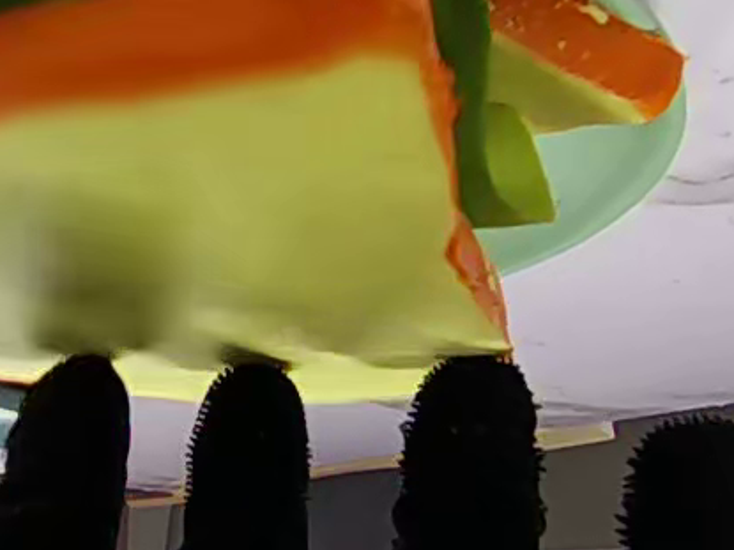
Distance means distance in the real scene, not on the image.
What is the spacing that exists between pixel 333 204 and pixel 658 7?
0.311 feet

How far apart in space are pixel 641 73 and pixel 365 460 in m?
0.574

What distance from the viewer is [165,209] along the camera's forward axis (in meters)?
0.105

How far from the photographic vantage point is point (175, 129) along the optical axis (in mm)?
94

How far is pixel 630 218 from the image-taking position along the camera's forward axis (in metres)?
0.269

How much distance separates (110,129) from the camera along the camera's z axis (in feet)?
0.307

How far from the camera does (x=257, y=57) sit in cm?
8.8

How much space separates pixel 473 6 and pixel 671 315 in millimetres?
260

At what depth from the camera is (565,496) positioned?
1.894 feet

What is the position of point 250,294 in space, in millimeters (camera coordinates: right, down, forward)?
(-15, 2, 124)

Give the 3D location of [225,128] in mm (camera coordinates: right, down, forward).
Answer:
(-14, -14, 93)

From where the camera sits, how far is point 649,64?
0.142m

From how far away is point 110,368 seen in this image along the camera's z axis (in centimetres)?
13.7

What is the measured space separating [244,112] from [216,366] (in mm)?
56

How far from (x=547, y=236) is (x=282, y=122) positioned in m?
0.139

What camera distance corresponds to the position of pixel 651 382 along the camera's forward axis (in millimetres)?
458

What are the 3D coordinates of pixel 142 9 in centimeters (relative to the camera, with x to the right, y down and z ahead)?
(-2.2, -2.6, 9.1)
